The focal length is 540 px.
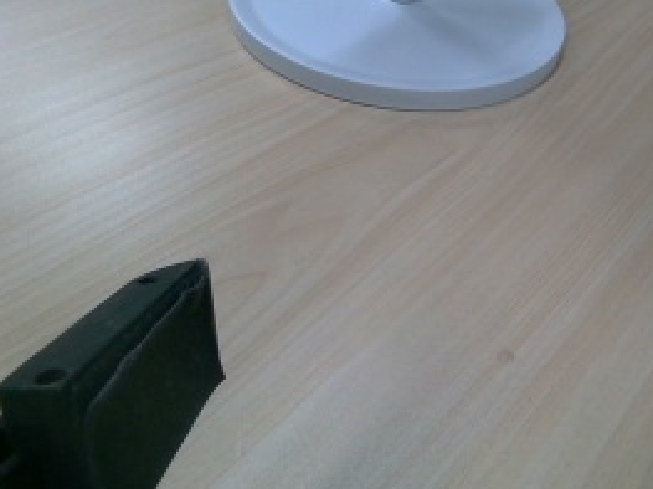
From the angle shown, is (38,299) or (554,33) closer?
(38,299)

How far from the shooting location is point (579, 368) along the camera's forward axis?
0.181 meters

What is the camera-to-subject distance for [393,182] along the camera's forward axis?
0.794 feet

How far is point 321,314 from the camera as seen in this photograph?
0.198m

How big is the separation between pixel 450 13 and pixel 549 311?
0.205 metres

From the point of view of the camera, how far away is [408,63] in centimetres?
28.3

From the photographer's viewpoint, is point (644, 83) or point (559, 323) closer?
point (559, 323)

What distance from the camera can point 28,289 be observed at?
0.675ft

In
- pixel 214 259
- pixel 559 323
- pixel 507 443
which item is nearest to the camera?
pixel 507 443

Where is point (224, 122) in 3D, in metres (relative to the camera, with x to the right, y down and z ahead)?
(-0.047, -0.058, 0.267)

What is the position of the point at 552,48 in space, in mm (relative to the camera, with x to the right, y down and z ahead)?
(131, -114, 299)

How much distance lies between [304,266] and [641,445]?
0.134 m

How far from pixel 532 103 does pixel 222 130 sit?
16.3cm

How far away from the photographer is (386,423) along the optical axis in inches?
6.74

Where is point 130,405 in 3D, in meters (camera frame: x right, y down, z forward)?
(-0.025, 0.021, 0.074)

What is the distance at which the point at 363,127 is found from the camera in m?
0.266

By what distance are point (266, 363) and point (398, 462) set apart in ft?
0.179

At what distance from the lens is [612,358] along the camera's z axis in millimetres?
183

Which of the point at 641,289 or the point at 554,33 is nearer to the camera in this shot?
the point at 641,289

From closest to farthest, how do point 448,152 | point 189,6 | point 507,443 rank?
point 507,443 < point 448,152 < point 189,6

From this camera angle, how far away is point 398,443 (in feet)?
0.547

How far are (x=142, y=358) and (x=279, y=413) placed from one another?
105 millimetres

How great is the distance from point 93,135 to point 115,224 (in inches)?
2.31
